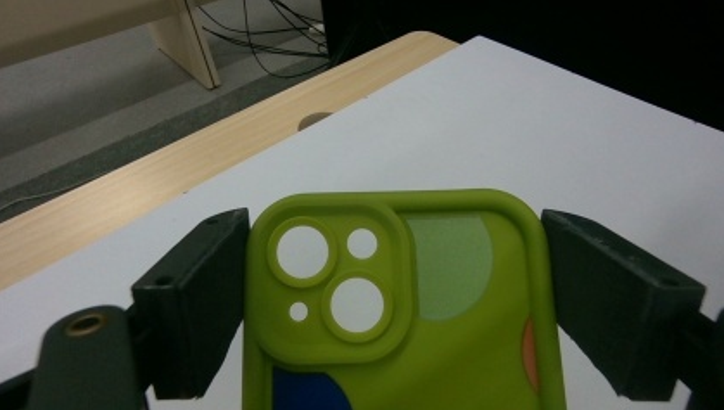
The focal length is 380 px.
point (284, 369) depth from viewpoint (inches): 3
point (230, 73) depth from viewpoint (inches): 66
point (667, 206) depth from viewpoint (inches): 11
point (344, 391) depth from viewpoint (inches): 3
point (140, 121) depth from viewpoint (inches): 58
point (394, 108) depth from viewpoint (inches): 15
depth to point (714, 215) (inches): 11
point (667, 206) → point (140, 121) length (inches): 65
